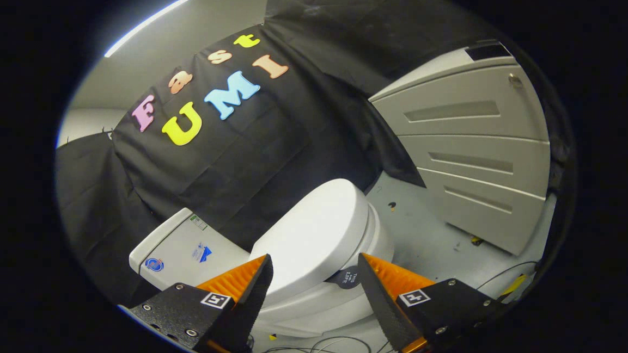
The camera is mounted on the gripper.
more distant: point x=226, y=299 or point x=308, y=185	Point x=308, y=185.
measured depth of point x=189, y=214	508 millimetres.
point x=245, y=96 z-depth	1115 millimetres.
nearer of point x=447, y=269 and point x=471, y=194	Point x=471, y=194.
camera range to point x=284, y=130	1188 millimetres.
